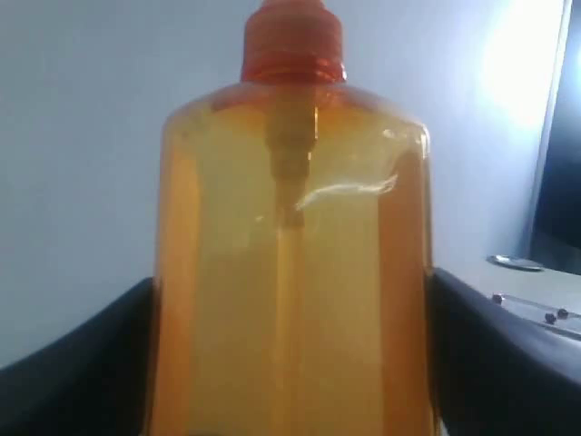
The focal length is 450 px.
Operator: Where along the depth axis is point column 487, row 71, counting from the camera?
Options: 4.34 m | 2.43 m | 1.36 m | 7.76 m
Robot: 1.36 m
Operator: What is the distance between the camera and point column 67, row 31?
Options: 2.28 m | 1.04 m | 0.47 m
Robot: 0.47 m
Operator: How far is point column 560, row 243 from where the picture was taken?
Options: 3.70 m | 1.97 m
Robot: 1.97 m
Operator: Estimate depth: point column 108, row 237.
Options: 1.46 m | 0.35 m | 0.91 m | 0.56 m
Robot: 0.56 m
